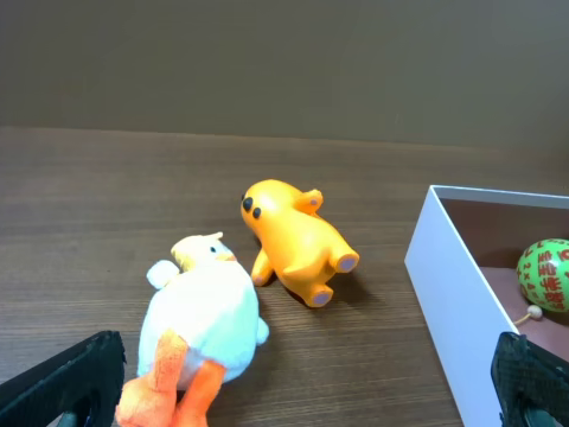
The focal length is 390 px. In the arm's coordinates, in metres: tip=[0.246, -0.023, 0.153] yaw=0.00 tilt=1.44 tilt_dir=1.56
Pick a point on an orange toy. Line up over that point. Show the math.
Orange toy: pixel (305, 253)
Where the gripper would land: below the image
Offset right in the image ≈ 0.009 m
Offset up in the image ≈ 0.177 m
Image right, in the arm's axes = (cos(yaw), sin(yaw)) = (cos(0.00), sin(0.00)) = (1.000, 0.000)
Image up, in the arm's axes = (-sin(yaw), cos(yaw)) = (0.000, 1.000)
Move = offset right × image right + offset up × image up = 0.009 × (1.000, 0.000) + 0.177 × (0.000, 1.000) = (0.009, 0.177) m
Target = tip + move = (0.246, -0.023) + (0.009, 0.177) = (0.255, 0.154) m
Distance to move = √(0.009² + 0.177²) = 0.177 m
Lined up to begin with (within 0.02 m)? 0.177 ≥ 0.02, so no
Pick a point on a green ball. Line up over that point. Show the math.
Green ball: pixel (558, 266)
Where the gripper would land: below the image
Offset right in the image ≈ 0.225 m
Offset up in the image ≈ 0.186 m
Image right, in the arm's axes = (cos(yaw), sin(yaw)) = (cos(0.00), sin(0.00)) = (1.000, 0.000)
Image up, in the arm's axes = (-sin(yaw), cos(yaw)) = (0.000, 1.000)
Move = offset right × image right + offset up × image up = 0.225 × (1.000, 0.000) + 0.186 × (0.000, 1.000) = (0.225, 0.186) m
Target = tip + move = (0.246, -0.023) + (0.225, 0.186) = (0.471, 0.163) m
Distance to move = √(0.225² + 0.186²) = 0.292 m
Lined up to begin with (within 0.02 m)? 0.292 ≥ 0.02, so no
